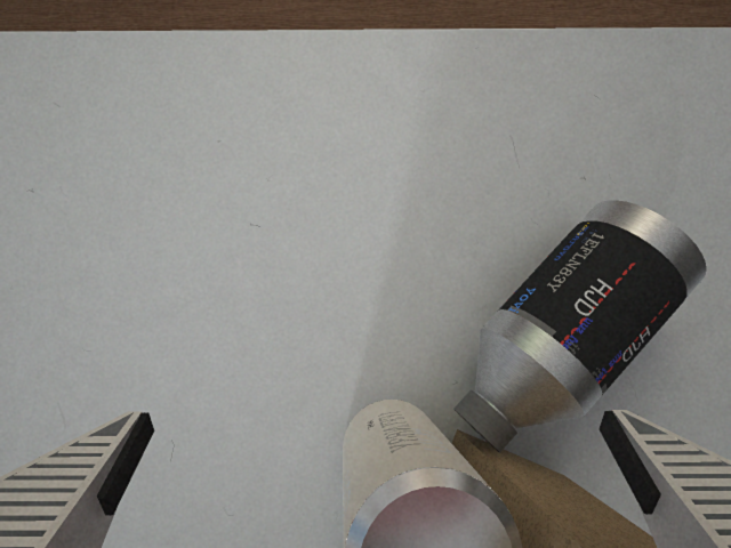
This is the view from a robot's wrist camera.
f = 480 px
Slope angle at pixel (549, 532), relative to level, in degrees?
90

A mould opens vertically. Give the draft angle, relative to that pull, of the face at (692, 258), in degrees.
69

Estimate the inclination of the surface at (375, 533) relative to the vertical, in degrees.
90

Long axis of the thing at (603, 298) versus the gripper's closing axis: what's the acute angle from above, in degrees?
46

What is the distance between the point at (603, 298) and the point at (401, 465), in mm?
129

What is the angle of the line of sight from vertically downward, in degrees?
6

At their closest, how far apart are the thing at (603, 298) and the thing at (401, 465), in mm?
12

